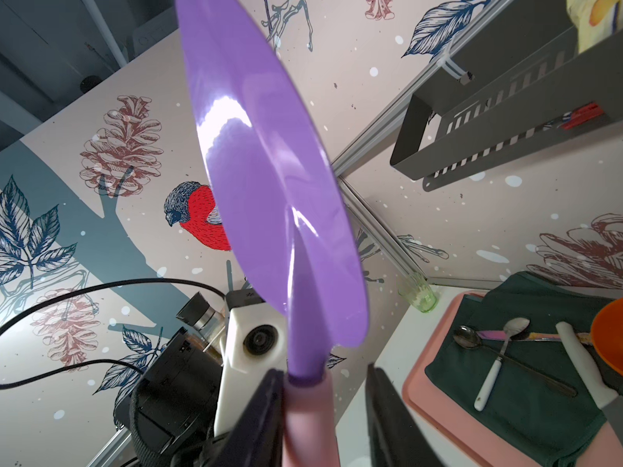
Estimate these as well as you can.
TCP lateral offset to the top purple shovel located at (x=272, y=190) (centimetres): left by 1.4
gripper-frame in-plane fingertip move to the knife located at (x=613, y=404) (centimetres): right by 34.5; down by 22.2
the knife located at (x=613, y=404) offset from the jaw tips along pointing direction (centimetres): 13.2
